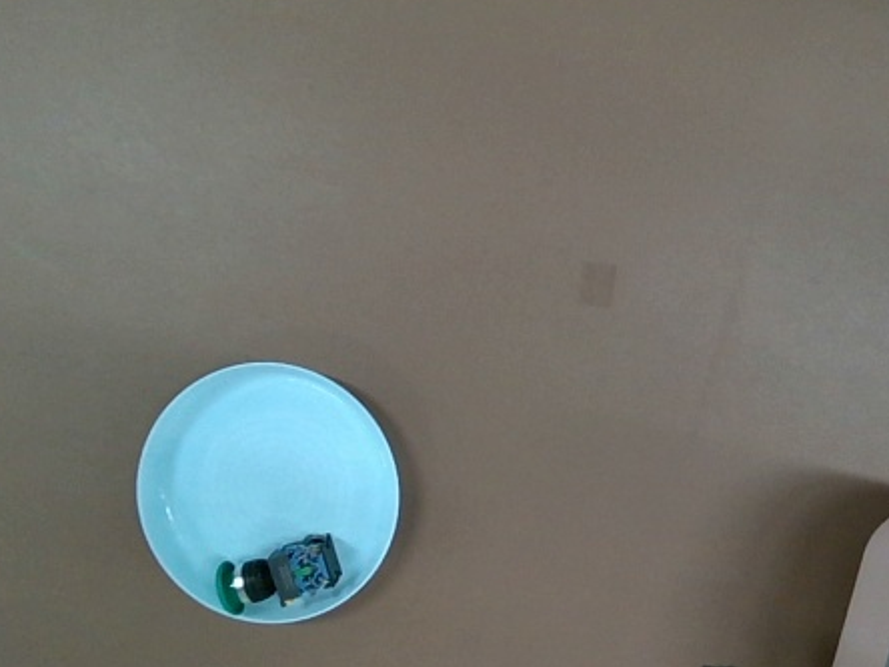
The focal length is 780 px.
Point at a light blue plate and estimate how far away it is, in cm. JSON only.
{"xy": [261, 447], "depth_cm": 55.5}
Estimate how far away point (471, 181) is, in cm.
53.7
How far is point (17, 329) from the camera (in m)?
0.56
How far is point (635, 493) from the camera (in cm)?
55.0
